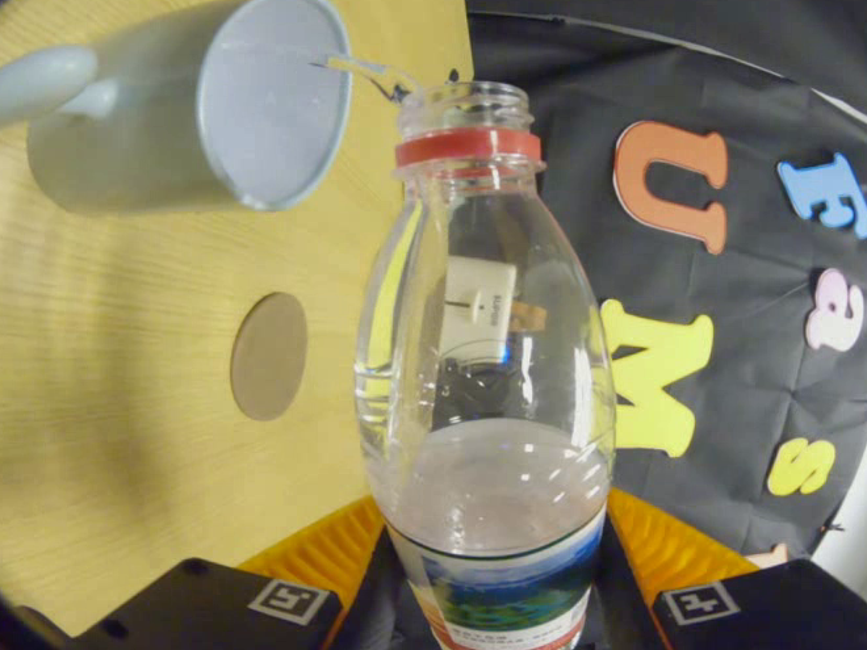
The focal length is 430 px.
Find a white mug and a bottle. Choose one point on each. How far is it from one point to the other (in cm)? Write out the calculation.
White mug: at (185, 113), depth ≈ 6.6 cm
Bottle: at (482, 356), depth ≈ 8.6 cm
Difference in the image plane ≈ 9.2 cm
Depth difference = 8.6 - 6.6 = 2.0 cm
Straight-line distance = √(difference in the image plane² + depth difference²) = √(9.2² + 2.0²) = 9.4 cm
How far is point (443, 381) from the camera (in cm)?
8.7
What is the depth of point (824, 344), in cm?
95.4
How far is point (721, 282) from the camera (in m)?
0.913
